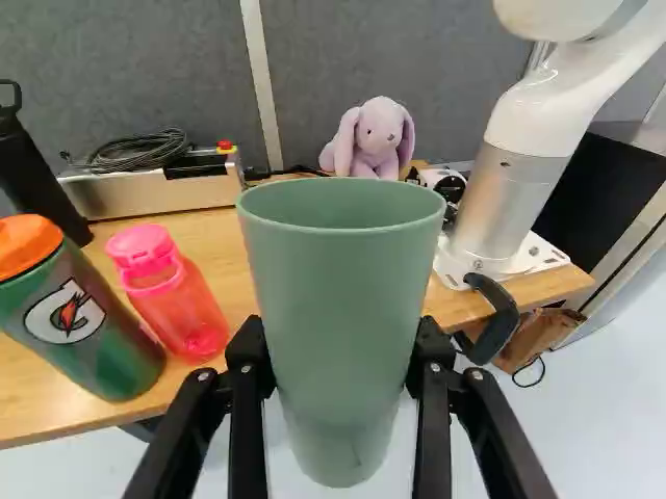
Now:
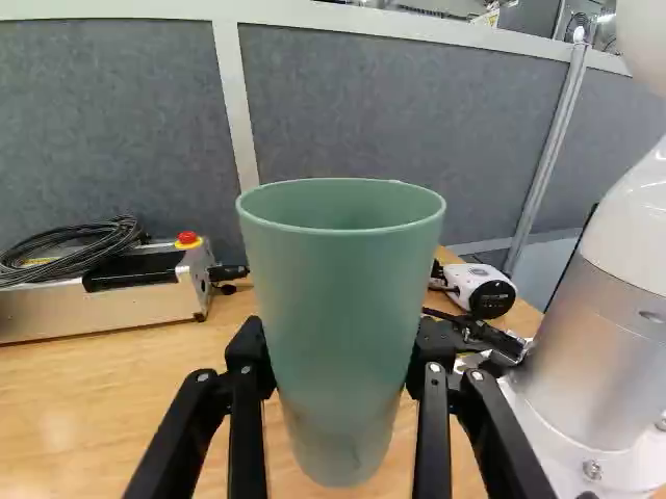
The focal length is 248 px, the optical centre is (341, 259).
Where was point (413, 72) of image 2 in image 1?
out of view
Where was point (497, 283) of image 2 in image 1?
[453, 178]
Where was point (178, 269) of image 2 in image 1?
[226, 165]
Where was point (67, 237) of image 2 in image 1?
[133, 145]
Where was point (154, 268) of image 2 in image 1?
[209, 162]
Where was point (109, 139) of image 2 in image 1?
[154, 62]
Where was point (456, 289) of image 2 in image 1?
[424, 185]
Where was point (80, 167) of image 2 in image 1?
[133, 87]
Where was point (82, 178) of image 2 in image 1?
[135, 96]
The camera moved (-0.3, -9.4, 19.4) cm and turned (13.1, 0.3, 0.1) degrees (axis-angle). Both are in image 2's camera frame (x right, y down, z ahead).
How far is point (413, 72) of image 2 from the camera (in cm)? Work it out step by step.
Same point in image 1: out of view, so can't triangulate
Depth by eye: about 53.8 cm
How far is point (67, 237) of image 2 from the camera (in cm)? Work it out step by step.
Same point in image 1: (133, 145)
Lens distortion: too large to triangulate
Depth by eye: about 45.8 cm
